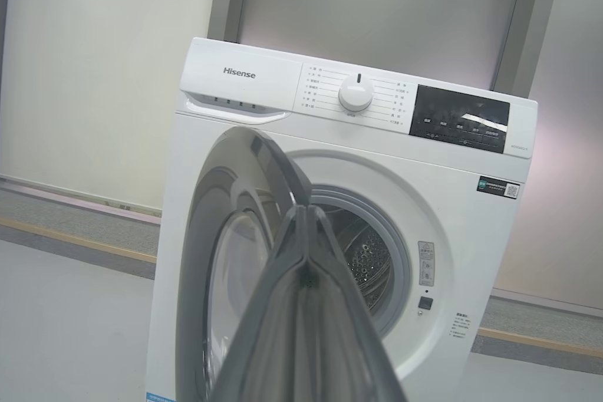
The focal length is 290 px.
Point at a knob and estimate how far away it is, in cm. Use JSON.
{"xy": [355, 91], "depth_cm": 43.5}
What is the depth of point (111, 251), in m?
1.25
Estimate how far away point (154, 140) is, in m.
1.40
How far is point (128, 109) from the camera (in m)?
1.39
